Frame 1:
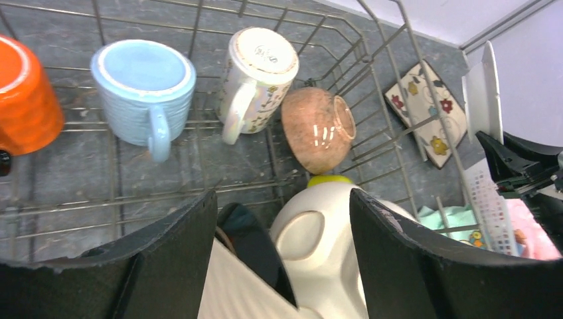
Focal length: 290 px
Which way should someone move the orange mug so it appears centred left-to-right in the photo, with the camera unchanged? right
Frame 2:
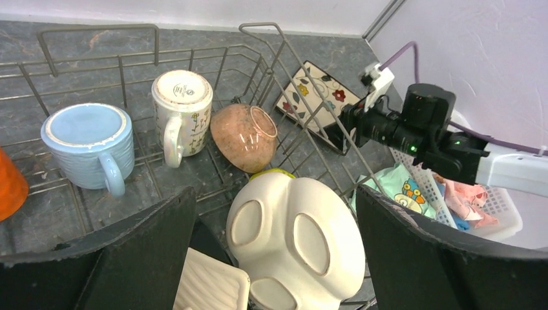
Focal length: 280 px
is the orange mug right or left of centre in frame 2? left
